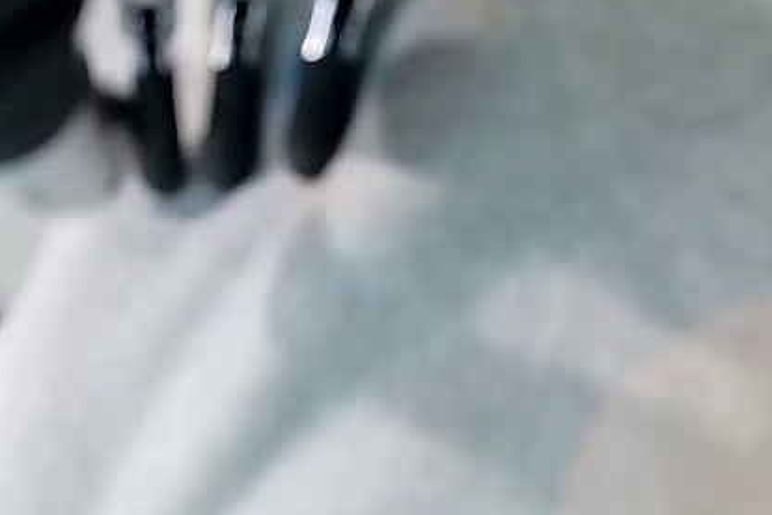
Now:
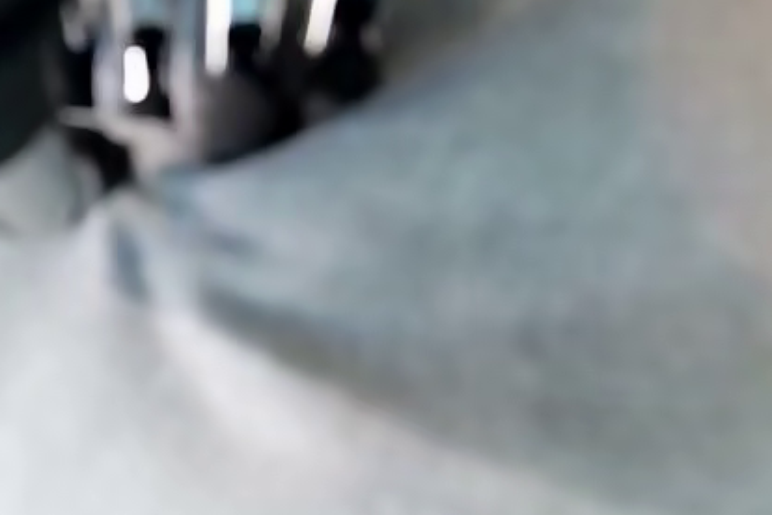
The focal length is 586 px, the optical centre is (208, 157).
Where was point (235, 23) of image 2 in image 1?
moved
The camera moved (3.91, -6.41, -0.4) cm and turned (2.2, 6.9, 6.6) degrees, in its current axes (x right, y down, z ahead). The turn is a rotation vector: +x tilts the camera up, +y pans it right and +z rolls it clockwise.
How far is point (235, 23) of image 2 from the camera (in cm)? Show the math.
Same point in image 1: it moved, so can't triangulate
Depth: about 10.6 cm
